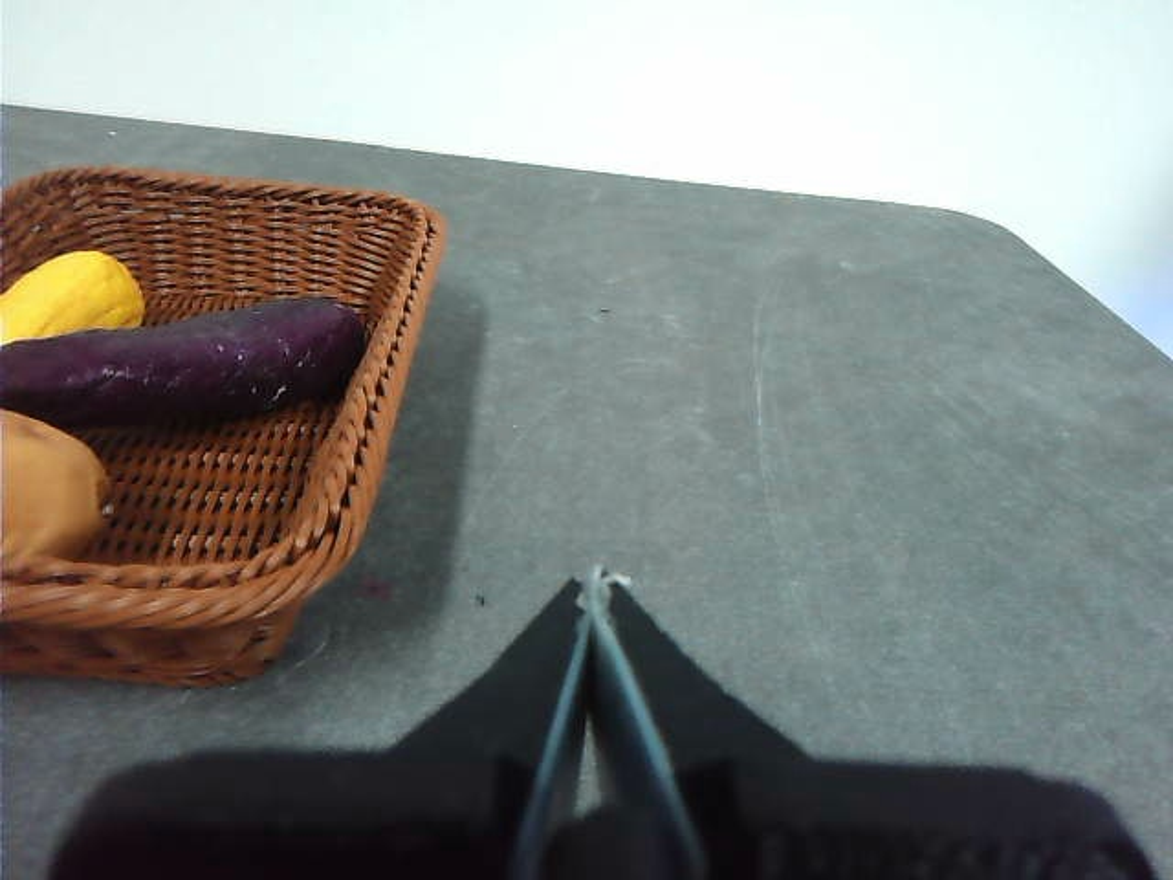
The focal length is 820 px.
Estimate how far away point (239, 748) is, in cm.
23.2
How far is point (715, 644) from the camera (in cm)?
28.8
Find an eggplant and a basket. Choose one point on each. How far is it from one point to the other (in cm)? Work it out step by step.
Eggplant: at (279, 352), depth ≈ 32.1 cm
Basket: at (239, 517), depth ≈ 29.2 cm
Difference across the image ≈ 6.1 cm
Depth difference = 32.1 − 29.2 = 2.9 cm
Straight-line distance = √(difference across the image² + depth difference²) = √(6.1² + 2.9²) = 6.8 cm
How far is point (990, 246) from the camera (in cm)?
69.1
